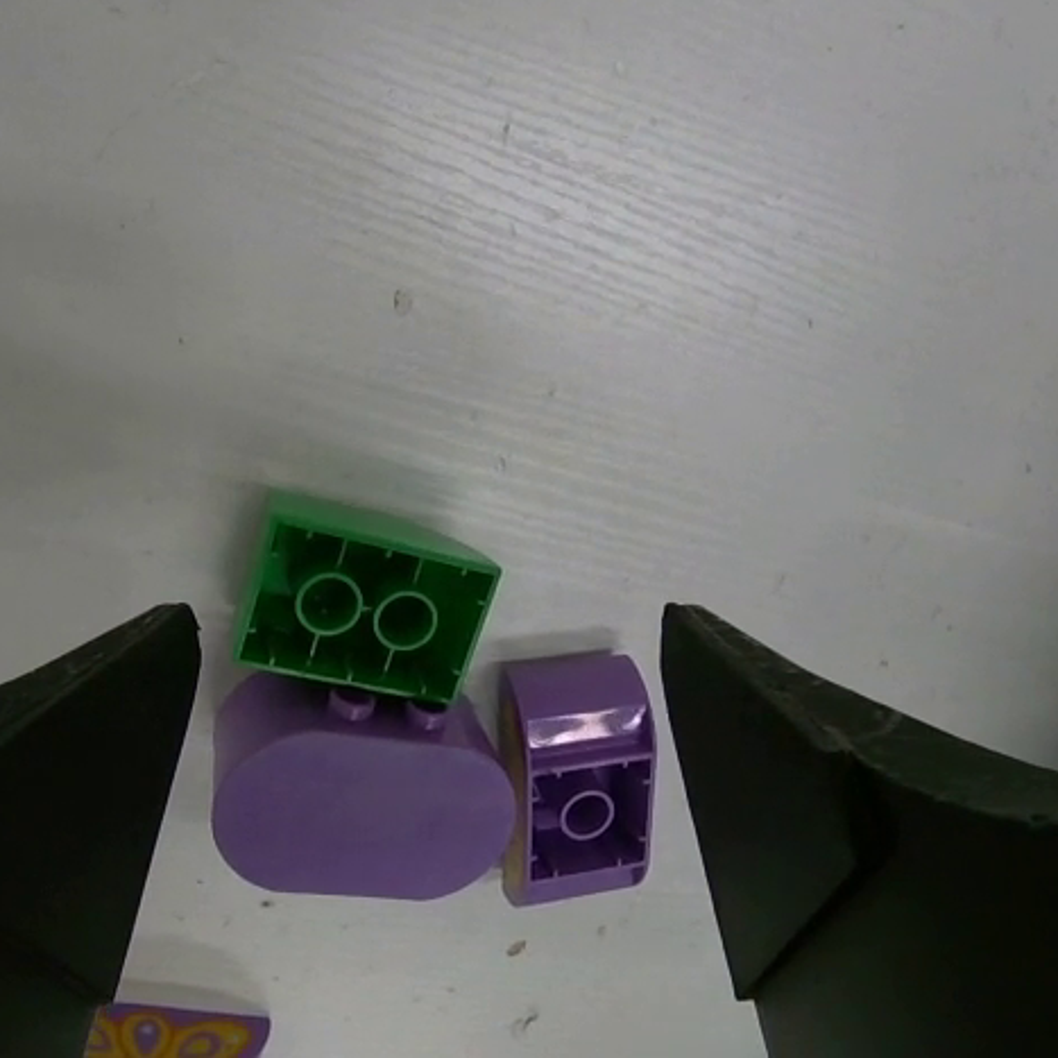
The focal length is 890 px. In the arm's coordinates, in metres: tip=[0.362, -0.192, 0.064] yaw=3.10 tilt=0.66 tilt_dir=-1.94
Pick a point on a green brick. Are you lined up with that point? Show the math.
Green brick: at (365, 608)
Spot straight below the gripper: (391, 569)
Error right in the picture ≈ -0.005 m
Error up in the picture ≈ -0.008 m
Picture right, in the arm's axes = (cos(yaw), sin(yaw)) = (cos(3.10), sin(3.10)) = (-0.999, 0.042)
Picture up, in the arm's axes = (-sin(yaw), cos(yaw)) = (-0.042, -0.999)
Move = error right * picture right + error up * picture up = -0.005 * (-0.999, 0.042) + (-0.008) * (-0.042, -0.999) = (0.005, 0.008) m
Goal = tip + move = (0.362, -0.192) + (0.005, 0.008) = (0.367, -0.184) m
Length of the move = sqrt(0.005^2 + 0.008^2) = 0.009 m
Lined up (within 0.02 m)? 0.009 < 0.02, so yes
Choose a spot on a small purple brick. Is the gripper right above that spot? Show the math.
Small purple brick: at (581, 782)
Spot straight below the gripper: (391, 569)
Error right in the picture ≈ 0.043 m
Error up in the picture ≈ -0.055 m
Picture right, in the arm's axes = (cos(yaw), sin(yaw)) = (cos(3.10), sin(3.10)) = (-0.999, 0.042)
Picture up, in the arm's axes = (-sin(yaw), cos(yaw)) = (-0.042, -0.999)
Move = error right * picture right + error up * picture up = 0.043 * (-0.999, 0.042) + (-0.055) * (-0.042, -0.999) = (-0.041, 0.057) m
Goal = tip + move = (0.362, -0.192) + (-0.041, 0.057) = (0.321, -0.135) m
Length of the move = sqrt((-0.041)^2 + 0.057^2) = 0.070 m
Lined up (within 0.02 m)? 0.070 >= 0.02, so no
